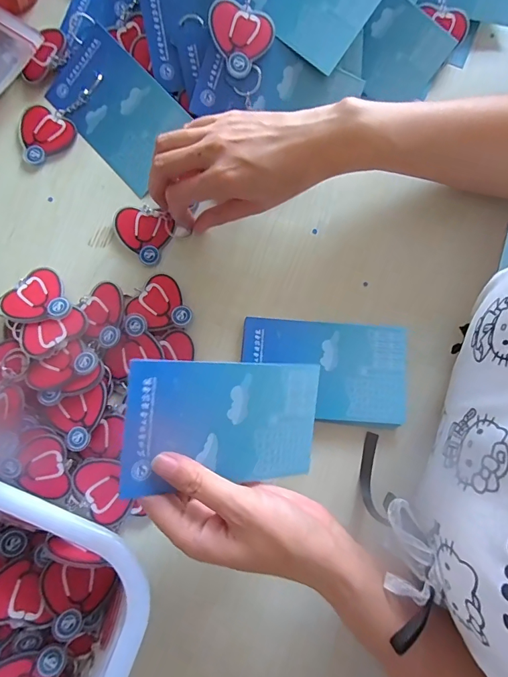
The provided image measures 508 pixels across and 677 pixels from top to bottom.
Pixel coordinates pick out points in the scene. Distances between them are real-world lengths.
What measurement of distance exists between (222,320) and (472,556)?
0.234m

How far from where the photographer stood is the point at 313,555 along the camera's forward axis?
221mm

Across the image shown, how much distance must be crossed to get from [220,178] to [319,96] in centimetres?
14.3

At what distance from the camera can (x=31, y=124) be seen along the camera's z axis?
358 millimetres

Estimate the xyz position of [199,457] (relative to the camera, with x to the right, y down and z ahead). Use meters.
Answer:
(-0.034, 0.074, 0.247)

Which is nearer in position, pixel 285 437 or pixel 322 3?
pixel 285 437

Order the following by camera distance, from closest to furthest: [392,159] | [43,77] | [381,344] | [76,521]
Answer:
[76,521] < [392,159] < [381,344] < [43,77]

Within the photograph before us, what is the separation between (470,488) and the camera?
0.229 m

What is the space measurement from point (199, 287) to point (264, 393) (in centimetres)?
12.5

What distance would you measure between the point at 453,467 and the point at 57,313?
313 mm

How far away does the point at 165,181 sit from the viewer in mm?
308

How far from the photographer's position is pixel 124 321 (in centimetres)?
32.6

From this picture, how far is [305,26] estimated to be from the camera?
1.083 feet

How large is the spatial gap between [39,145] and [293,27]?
0.243 meters

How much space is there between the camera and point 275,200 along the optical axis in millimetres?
309

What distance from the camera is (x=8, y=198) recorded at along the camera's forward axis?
352 mm

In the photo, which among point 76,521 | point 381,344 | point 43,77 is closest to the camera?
point 76,521

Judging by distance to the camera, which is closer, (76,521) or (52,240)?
(76,521)

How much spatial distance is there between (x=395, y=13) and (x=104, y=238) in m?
0.330

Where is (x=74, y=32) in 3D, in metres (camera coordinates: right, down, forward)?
(-0.163, -0.279, 0.360)

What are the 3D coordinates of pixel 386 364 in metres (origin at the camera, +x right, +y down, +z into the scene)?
(0.110, 0.022, 0.329)

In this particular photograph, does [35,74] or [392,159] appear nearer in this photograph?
[392,159]

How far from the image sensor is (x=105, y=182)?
35.7 centimetres
